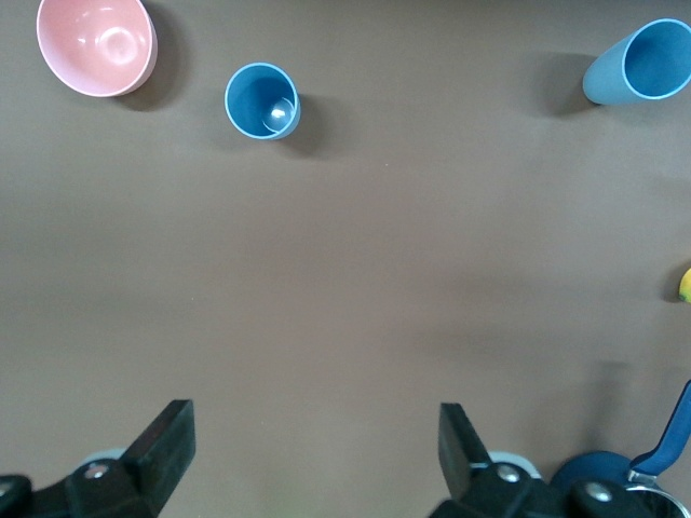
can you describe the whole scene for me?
a camera looks down at a smooth grey-beige surface with a pink bowl and two blue cups near the top. a small yellow and green thing is cut off at the right edge, and a dark blue item with a handle is partly hidden at the bottom right. two black gripper fingers poke in from the bottom.
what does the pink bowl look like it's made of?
it looks like shiny plastic.
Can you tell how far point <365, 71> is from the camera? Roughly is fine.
54 cm.
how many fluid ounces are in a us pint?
there are 16 fluid ounces in a us pint.
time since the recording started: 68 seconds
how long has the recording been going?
it's been going for 68 seconds.
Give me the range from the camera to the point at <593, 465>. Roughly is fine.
62 cm.
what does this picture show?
it shows a few dishes on a plain greyish surface, with black gripper parts along the bottom edge.
